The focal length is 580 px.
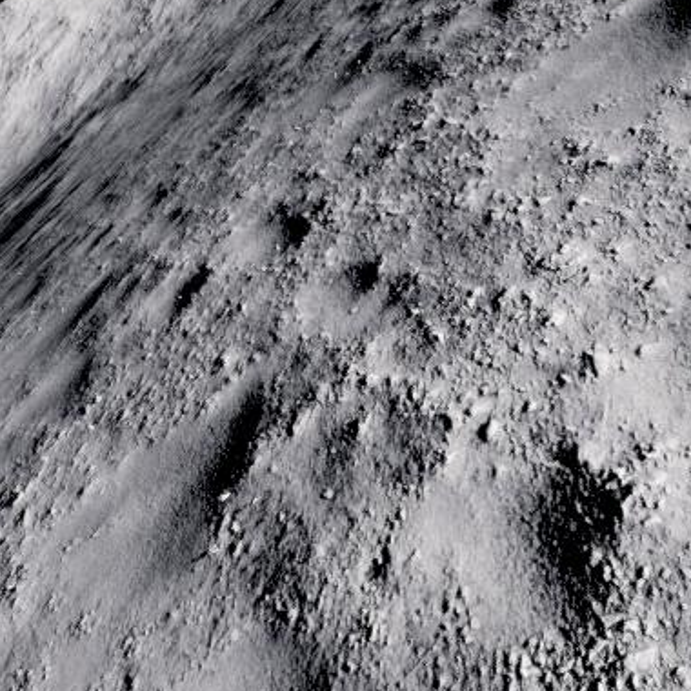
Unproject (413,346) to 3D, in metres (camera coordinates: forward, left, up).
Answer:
(3.03, -0.36, -0.02)

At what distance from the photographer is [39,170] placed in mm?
24560

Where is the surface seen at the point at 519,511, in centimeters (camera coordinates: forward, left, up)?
(201, -64, -61)

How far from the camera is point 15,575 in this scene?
3523 millimetres

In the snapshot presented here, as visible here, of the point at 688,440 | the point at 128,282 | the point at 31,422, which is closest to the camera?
the point at 688,440

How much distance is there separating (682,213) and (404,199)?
201cm

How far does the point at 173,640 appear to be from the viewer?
2.47 m

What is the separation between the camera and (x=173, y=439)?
3.65m

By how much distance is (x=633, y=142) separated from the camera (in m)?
3.28

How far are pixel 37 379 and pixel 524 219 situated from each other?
15.3 feet

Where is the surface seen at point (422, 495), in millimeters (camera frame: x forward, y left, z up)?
(2307, -320, -620)

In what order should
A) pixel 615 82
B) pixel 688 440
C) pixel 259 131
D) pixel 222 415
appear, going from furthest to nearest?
pixel 259 131
pixel 615 82
pixel 222 415
pixel 688 440

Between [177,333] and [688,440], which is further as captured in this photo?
[177,333]

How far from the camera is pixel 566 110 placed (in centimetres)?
391

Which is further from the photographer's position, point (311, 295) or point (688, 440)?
point (311, 295)

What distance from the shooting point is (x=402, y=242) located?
385cm

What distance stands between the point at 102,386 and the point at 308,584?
10.1 ft

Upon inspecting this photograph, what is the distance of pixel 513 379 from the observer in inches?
98.2

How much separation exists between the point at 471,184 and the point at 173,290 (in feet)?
9.30

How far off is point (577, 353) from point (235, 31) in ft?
59.3

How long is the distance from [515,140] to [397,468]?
2.57m

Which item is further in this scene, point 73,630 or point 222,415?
point 222,415

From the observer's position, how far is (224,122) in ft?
31.4
